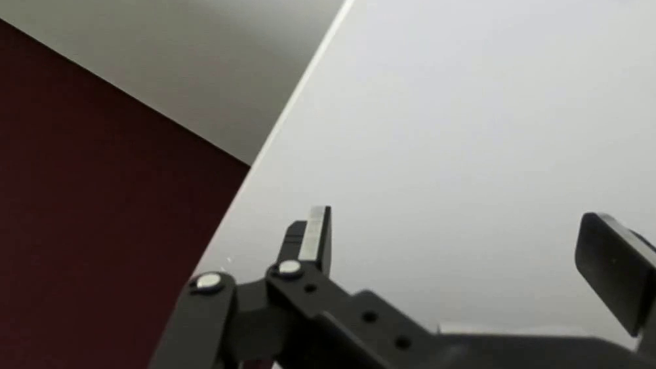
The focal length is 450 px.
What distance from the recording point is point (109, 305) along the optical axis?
4.003ft

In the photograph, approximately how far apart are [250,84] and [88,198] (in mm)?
570

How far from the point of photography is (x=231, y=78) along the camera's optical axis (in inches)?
52.82

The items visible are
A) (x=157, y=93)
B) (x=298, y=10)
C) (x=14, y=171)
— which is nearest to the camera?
(x=298, y=10)

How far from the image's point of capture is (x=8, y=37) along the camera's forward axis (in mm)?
1468

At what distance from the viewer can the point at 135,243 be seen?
52.15 inches

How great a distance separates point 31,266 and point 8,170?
0.29m

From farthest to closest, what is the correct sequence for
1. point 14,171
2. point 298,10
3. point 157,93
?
point 157,93, point 14,171, point 298,10

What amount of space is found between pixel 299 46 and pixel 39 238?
85.2 cm

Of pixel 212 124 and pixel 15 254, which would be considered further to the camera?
pixel 212 124

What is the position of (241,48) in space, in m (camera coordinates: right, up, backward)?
(-0.240, 0.380, -1.246)

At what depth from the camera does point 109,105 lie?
1500mm

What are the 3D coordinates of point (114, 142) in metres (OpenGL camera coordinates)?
(-0.670, 0.134, -1.445)

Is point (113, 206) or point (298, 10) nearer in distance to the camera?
point (298, 10)

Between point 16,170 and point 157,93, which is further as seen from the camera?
point 157,93

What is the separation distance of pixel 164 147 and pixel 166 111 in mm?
126

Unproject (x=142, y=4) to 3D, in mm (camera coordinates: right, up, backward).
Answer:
(-511, 497, -1244)

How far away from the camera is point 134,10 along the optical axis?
1263mm

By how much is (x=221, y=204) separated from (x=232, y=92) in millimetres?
369

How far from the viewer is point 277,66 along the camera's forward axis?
1253 millimetres

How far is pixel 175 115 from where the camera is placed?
153.3 cm

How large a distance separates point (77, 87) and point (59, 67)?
0.09 metres

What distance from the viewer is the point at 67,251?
124.3 cm
